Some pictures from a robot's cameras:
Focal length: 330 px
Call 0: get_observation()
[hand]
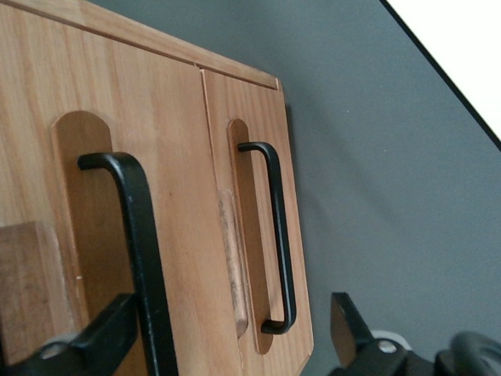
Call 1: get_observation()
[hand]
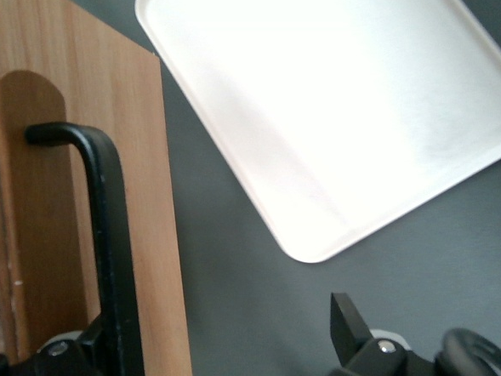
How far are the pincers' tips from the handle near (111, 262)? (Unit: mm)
The straight-line distance between the gripper tips and the handle near (111, 262) is 62 millimetres.

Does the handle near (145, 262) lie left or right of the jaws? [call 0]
The handle near (145, 262) lies to the gripper's left.

